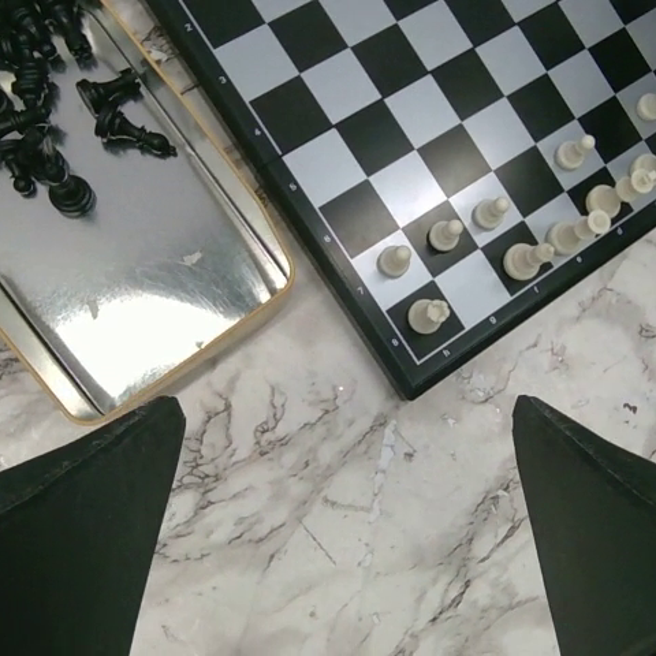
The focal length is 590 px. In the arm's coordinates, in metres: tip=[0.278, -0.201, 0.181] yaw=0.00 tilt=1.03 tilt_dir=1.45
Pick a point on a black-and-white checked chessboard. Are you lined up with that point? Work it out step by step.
Black-and-white checked chessboard: at (403, 105)
Where the gripper would land, going straight down: (296, 416)
Error right in the picture ≈ 0.052 m
Error up in the picture ≈ 0.166 m
Picture right, in the arm's axes = (cos(yaw), sin(yaw)) = (cos(0.00), sin(0.00)) = (1.000, 0.000)
Picture up, in the arm's axes = (-sin(yaw), cos(yaw)) = (0.000, 1.000)
Move = error right × picture right + error up × picture up = 0.052 × (1.000, 0.000) + 0.166 × (0.000, 1.000) = (0.052, 0.166) m
Goal = tip + move = (0.278, -0.201) + (0.052, 0.166) = (0.330, -0.035) m
Distance to move = √(0.052² + 0.166²) = 0.174 m
Lined up (within 0.02 m)? 0.174 ≥ 0.02, so no
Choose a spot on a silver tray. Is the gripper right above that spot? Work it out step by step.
Silver tray: at (116, 293)
Where the gripper would land, going straight down: (296, 416)
Error right in the picture ≈ -0.091 m
Error up in the picture ≈ 0.061 m
Picture right, in the arm's axes = (cos(yaw), sin(yaw)) = (cos(0.00), sin(0.00)) = (1.000, 0.000)
Picture up, in the arm's axes = (-sin(yaw), cos(yaw)) = (0.000, 1.000)
Move = error right × picture right + error up × picture up = -0.091 × (1.000, 0.000) + 0.061 × (0.000, 1.000) = (-0.091, 0.061) m
Goal = tip + move = (0.278, -0.201) + (-0.091, 0.061) = (0.187, -0.140) m
Distance to move = √((-0.091)² + 0.061²) = 0.110 m
Lined up (within 0.02 m)? 0.110 ≥ 0.02, so no
